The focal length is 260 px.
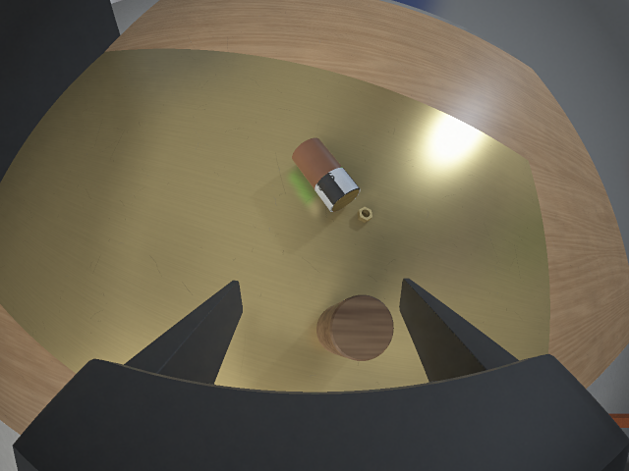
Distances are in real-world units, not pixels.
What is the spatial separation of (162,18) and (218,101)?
0.312m

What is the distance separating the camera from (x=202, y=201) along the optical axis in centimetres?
17.6

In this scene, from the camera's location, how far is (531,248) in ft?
0.693

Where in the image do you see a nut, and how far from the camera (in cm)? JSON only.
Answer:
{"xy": [367, 212], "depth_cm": 19.0}

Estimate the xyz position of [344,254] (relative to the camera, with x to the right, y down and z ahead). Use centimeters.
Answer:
(2.0, 1.3, 17.7)

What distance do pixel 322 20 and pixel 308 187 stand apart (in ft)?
1.094

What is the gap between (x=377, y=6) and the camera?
0.394 meters

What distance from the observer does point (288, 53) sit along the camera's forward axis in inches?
10.31

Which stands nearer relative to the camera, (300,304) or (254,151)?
(300,304)

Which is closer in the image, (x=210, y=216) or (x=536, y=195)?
(x=210, y=216)

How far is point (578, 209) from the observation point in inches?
10.50

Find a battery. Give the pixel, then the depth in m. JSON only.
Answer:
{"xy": [325, 174], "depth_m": 0.170}

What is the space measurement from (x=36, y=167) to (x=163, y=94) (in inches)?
6.65

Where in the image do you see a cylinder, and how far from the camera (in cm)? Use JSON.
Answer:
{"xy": [356, 328], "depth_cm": 11.9}

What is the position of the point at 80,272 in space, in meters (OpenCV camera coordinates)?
(-0.177, 0.028, 0.140)

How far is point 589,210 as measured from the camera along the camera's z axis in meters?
0.278

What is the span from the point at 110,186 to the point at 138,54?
0.228 meters

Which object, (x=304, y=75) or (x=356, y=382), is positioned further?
(x=304, y=75)

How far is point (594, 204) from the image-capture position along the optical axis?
29.1cm

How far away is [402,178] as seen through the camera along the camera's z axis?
0.691ft
